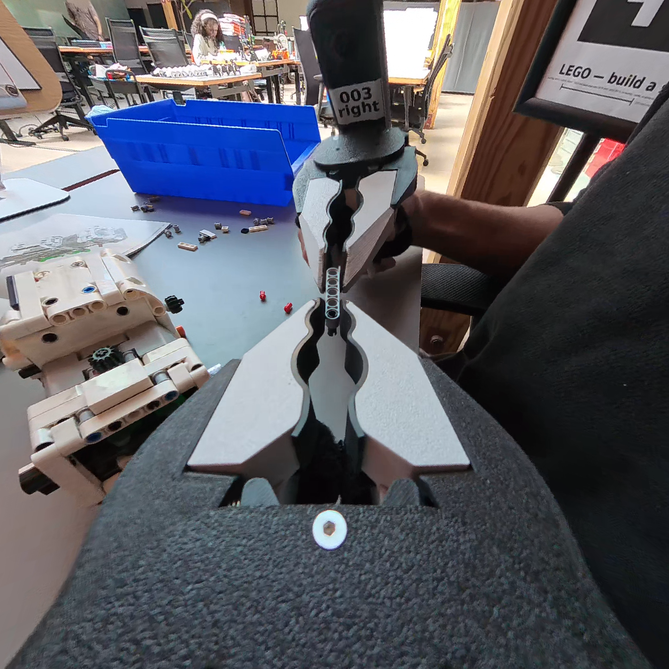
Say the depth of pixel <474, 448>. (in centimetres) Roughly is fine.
7 cm
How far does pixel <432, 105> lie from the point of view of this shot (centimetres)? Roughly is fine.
414 cm
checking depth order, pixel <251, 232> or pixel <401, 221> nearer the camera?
Pixel <401, 221>
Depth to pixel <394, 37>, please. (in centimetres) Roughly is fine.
297 cm
